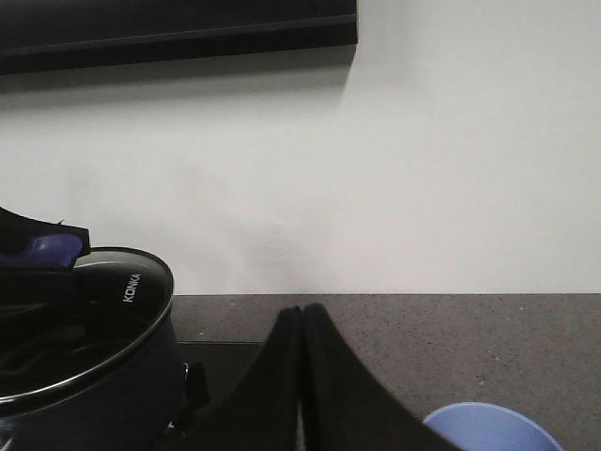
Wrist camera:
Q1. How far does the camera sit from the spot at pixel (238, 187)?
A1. Around 537 millimetres

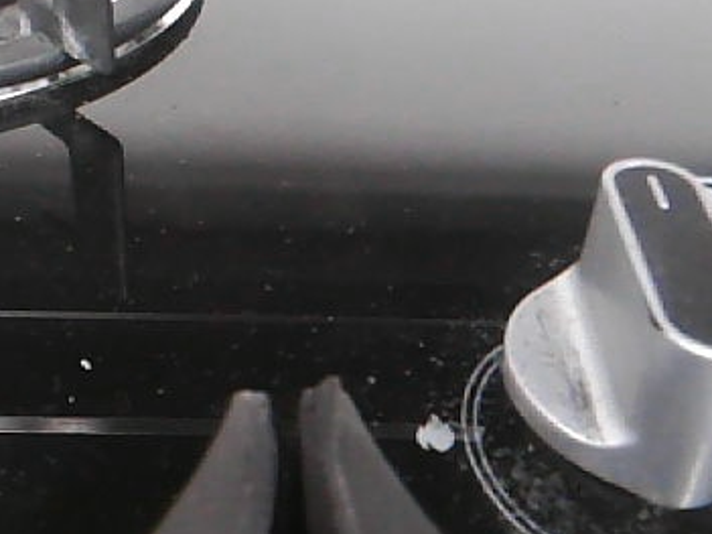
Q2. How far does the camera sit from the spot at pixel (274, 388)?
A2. Around 182 millimetres

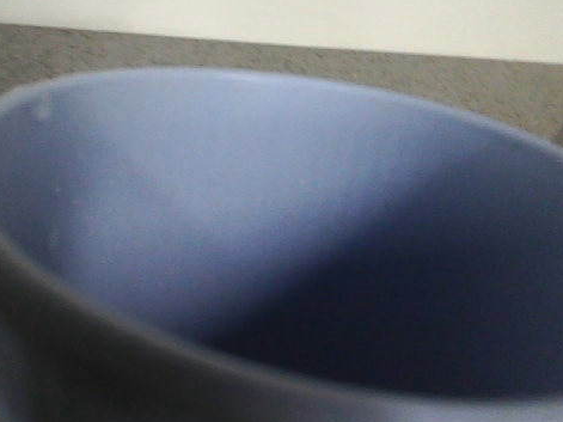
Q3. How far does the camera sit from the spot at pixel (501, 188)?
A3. Around 102 millimetres

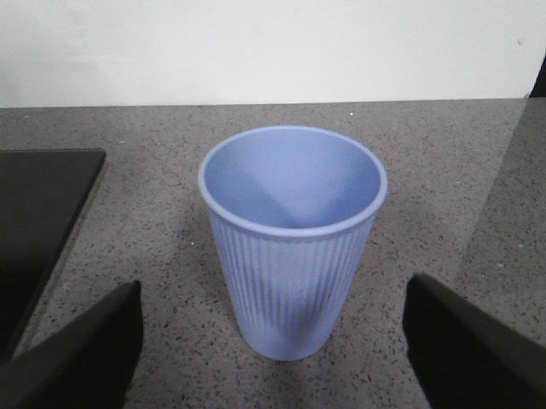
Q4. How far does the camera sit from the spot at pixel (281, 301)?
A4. Around 190 millimetres

